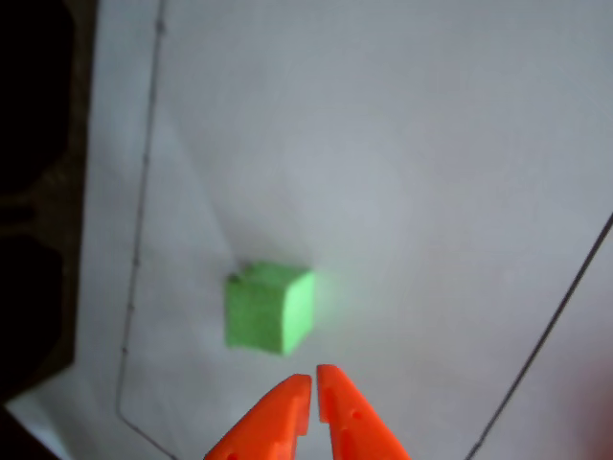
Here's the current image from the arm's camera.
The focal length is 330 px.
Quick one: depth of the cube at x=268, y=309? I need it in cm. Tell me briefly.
It's roughly 15.0 centimeters from the lens.
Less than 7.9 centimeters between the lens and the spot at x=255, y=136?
No
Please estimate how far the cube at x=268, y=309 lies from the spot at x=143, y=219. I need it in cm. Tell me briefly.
That's roughly 11.2 centimeters.
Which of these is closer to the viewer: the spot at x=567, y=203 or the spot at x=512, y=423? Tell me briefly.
The nearer one is the spot at x=567, y=203.
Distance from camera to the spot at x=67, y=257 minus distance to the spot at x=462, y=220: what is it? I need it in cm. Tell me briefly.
The gap is 7.8 centimeters.
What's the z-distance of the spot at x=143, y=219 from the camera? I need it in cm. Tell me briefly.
Roughly 20.9 centimeters.
